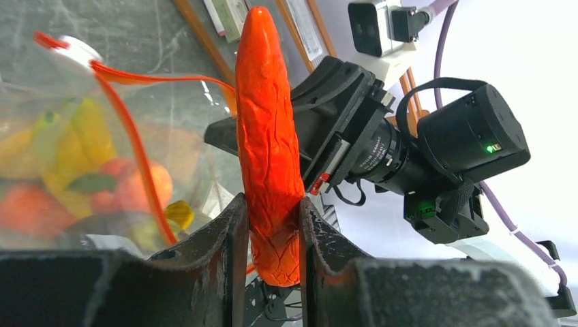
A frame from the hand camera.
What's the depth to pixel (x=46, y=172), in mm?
about 300 millimeters
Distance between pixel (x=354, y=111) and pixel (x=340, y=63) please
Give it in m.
about 0.039 meters
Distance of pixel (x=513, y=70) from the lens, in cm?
about 59.3 centimeters
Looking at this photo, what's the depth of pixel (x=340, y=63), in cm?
about 22.3 centimeters
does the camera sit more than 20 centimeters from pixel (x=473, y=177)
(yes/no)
yes
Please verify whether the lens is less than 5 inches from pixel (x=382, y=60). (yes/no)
no
